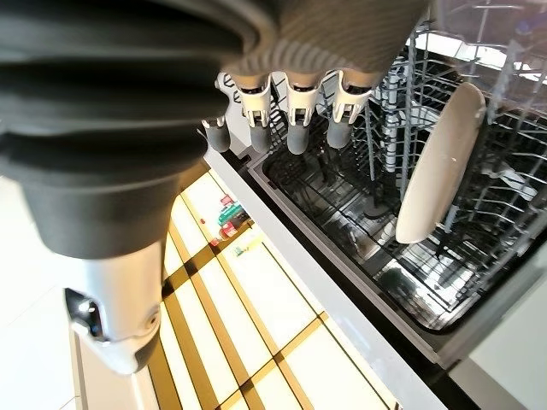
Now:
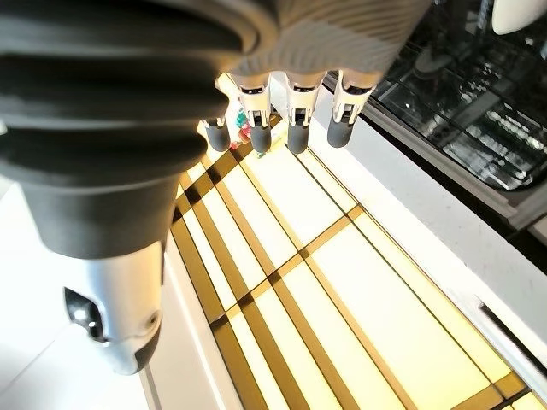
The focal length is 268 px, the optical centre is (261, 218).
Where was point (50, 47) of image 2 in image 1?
on the gripper
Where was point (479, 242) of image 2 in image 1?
[412, 391]
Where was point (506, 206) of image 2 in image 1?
[431, 353]
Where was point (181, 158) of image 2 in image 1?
on the gripper
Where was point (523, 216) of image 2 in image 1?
[445, 359]
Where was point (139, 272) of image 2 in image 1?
on the gripper
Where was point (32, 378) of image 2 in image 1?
out of view
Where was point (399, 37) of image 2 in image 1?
on the gripper
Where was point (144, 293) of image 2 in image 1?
on the gripper
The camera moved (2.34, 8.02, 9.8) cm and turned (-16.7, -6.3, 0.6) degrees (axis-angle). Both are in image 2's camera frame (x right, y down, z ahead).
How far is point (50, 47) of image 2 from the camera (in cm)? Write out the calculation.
Match in image 1: it moves with the camera, so can't triangulate
Estimated depth ≈ 4.1 cm
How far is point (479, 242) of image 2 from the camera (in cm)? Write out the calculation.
Match in image 1: (412, 391)
Lens distortion: small
With the camera's turn undone = (412, 391) rotated by (16.7, 6.3, -0.6) degrees = (431, 301)
Shift in y = 301 - 242 = 59 px
Pixels from centre = 301 - 218 = 83 px
Depth = (focal length * move down - pixels from centre * move ahead) / shift = (268 * 8.02 - 83 * 9.8) / 59 = (2149.36 - 813.4) / 59 = 1335.96 / 59 = 22.6 cm
